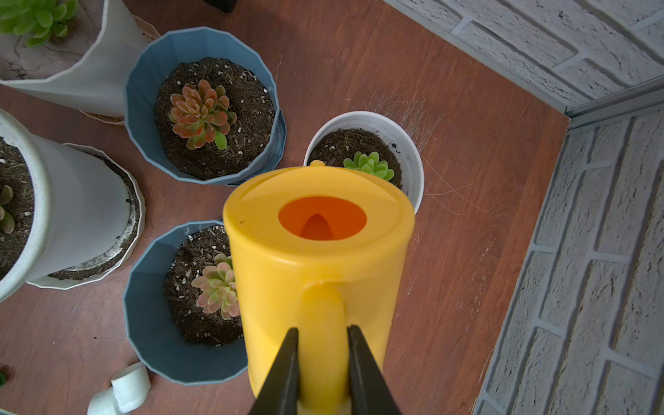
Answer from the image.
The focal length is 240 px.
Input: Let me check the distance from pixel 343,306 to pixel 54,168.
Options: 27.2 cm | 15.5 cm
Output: 27.2 cm
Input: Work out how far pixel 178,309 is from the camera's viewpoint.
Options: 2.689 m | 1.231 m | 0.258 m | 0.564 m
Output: 0.258 m
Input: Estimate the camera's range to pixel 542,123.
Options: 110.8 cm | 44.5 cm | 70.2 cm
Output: 44.5 cm
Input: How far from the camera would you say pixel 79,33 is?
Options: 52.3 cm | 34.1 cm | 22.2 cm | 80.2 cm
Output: 22.2 cm
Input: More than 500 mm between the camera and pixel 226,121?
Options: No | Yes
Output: No
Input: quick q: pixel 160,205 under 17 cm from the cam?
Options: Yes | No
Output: No
